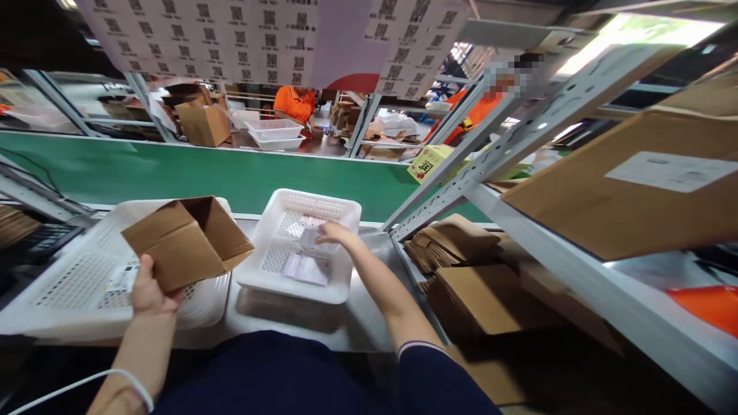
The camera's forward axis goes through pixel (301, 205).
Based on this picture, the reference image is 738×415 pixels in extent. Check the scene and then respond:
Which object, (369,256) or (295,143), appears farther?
(295,143)

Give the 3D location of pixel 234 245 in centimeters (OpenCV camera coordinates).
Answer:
(-12.4, 9.7, 33.6)

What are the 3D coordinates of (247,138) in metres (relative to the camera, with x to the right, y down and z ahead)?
(-0.560, -0.902, 1.855)

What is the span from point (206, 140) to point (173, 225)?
1.502 m

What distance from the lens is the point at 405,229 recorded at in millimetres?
794

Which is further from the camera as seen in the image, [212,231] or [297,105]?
[297,105]

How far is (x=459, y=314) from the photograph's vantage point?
51.1cm

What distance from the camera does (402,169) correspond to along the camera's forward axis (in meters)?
1.428

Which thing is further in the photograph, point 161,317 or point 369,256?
point 369,256

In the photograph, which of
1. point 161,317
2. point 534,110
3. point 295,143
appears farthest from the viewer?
point 295,143

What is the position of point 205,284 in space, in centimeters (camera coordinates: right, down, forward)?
(-21.3, 22.8, 40.0)

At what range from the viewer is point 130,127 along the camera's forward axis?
1.589 metres

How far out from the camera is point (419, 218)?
71.1 cm

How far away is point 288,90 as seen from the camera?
5.047 ft

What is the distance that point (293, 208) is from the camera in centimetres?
71.4

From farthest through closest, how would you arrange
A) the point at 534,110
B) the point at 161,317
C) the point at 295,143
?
1. the point at 295,143
2. the point at 534,110
3. the point at 161,317

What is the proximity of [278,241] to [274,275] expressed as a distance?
0.143 m

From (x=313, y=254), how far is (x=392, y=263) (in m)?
0.413

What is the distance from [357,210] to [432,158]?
1.020 m

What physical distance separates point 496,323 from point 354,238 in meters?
0.441

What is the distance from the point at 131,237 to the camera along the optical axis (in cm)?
29.8

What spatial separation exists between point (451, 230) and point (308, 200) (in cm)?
53.8

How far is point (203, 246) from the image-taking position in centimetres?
26.1
